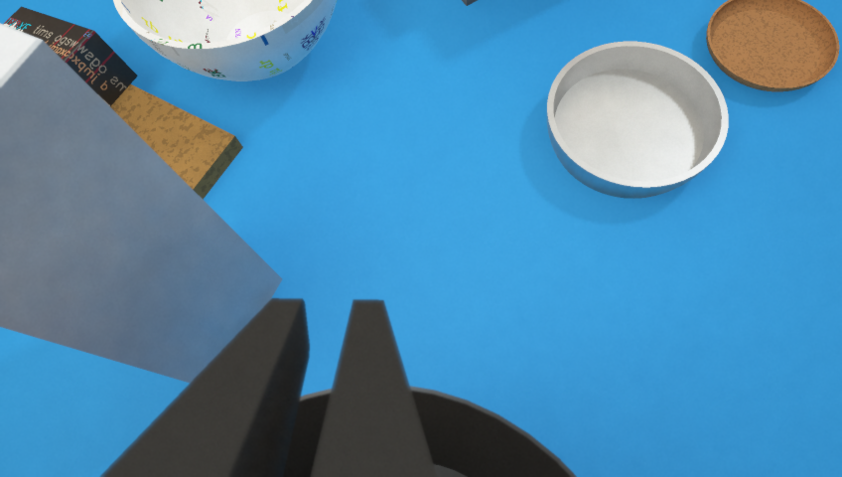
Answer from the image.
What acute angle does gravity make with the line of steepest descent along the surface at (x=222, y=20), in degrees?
45
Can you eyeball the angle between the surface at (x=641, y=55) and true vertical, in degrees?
7
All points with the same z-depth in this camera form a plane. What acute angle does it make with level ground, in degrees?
23
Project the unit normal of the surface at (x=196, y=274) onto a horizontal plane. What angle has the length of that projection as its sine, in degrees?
90
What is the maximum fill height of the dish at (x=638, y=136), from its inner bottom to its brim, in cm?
1.7
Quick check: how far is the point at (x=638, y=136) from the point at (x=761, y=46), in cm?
10.5
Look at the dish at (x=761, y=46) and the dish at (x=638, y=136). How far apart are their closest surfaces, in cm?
2.2
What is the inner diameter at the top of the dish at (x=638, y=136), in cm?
9.1
